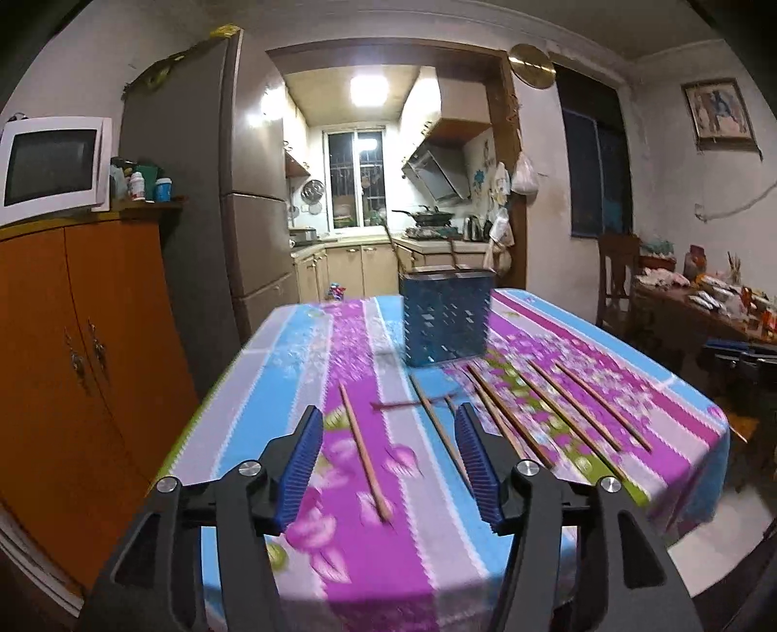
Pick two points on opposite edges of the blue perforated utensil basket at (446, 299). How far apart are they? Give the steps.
Physical span ~ 13.6 cm
Edge pixels: (403, 318), (488, 312)
Span in the image = sqrt((488 - 403)**2 + (318 - 312)**2) = 85 px
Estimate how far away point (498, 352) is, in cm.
49.8
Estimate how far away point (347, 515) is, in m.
0.220
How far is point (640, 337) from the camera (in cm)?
139.7
